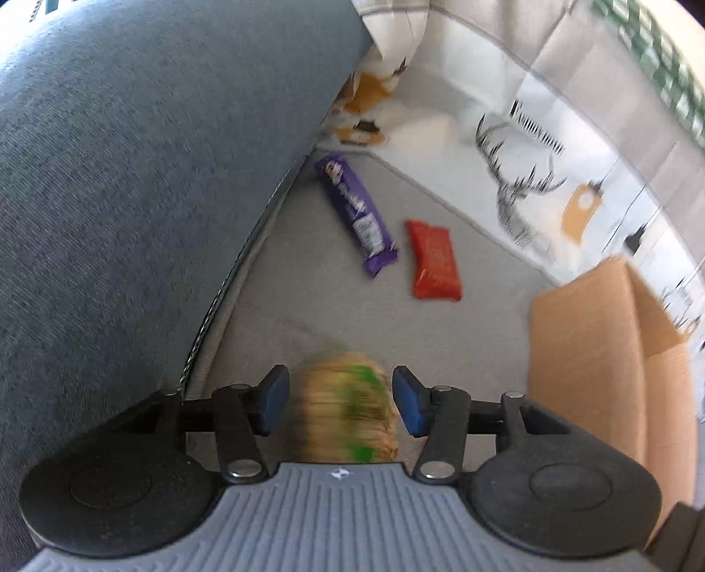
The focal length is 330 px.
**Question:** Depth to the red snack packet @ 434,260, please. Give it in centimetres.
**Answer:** Roughly 28.3 cm.

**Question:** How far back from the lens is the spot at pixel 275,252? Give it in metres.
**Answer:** I'd estimate 0.248 m.

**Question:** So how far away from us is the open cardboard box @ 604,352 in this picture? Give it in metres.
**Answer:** Somewhere near 0.214 m.

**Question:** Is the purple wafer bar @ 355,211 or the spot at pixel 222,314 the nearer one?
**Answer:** The spot at pixel 222,314, I think.

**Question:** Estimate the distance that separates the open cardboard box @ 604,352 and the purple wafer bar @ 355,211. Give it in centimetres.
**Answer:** approx 25.2 cm

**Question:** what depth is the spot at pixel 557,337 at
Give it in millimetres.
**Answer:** It's 280 mm away.

